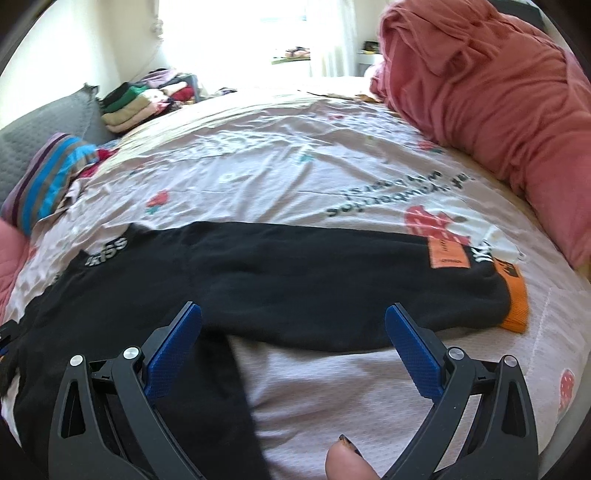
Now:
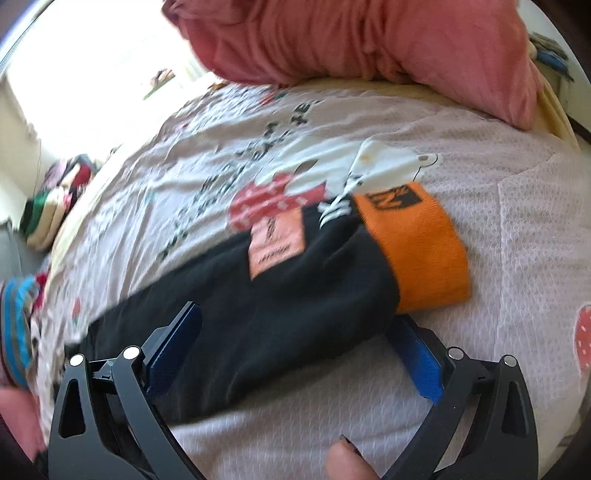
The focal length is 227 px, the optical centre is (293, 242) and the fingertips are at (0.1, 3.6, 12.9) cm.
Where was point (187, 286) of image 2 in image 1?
[375, 248]
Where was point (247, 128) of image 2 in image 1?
[416, 162]
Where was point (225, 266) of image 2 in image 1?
[411, 251]
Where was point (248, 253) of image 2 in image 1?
[429, 252]
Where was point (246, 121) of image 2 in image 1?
[418, 156]
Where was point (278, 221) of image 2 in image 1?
[448, 243]
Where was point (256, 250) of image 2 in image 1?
[436, 253]
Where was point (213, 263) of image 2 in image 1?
[399, 244]
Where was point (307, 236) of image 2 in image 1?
[470, 262]
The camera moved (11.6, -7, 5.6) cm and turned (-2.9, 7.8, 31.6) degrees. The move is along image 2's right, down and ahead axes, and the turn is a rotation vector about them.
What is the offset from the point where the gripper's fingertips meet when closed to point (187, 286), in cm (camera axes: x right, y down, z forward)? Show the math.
Same point in image 1: (375, 248)
Lens distortion: too large to triangulate
Depth ~ 15.2 cm
Right of the camera ~ -7.8 cm
Down from the camera ~ 3.2 cm
Offset = (right, down, depth) - fingertips = (-7.8, 3.2, 15.2) - (0.1, 3.6, 12.9) = (-7.9, -0.4, 2.3) cm
Would the fingertips close on that exact spot? no
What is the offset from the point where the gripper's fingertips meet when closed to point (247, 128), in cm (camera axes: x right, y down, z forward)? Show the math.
Same point in image 1: (416, 162)
Lens distortion: too large to triangulate
Depth ~ 27.1 cm
Right of the camera ~ -6.2 cm
Down from the camera ~ -15.3 cm
Offset = (right, down, depth) - fingertips = (-6.2, -15.3, 27.1) - (0.1, 3.6, 12.9) = (-6.3, -18.9, 14.2) cm
Would the fingertips close on that exact spot? no
